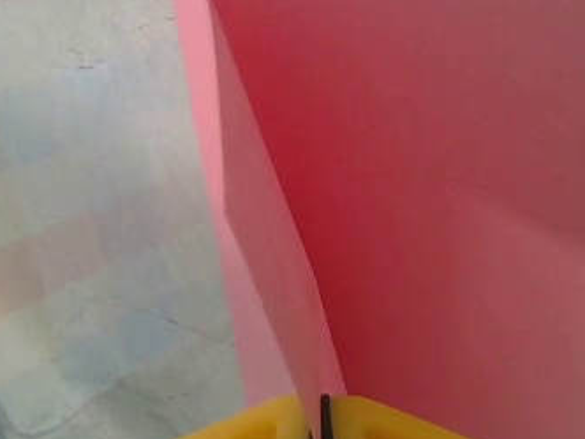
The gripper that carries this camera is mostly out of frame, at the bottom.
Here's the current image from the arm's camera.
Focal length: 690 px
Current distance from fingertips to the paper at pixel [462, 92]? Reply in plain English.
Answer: 5.4 cm away.
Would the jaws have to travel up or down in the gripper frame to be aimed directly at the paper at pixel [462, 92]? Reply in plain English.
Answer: It's up.
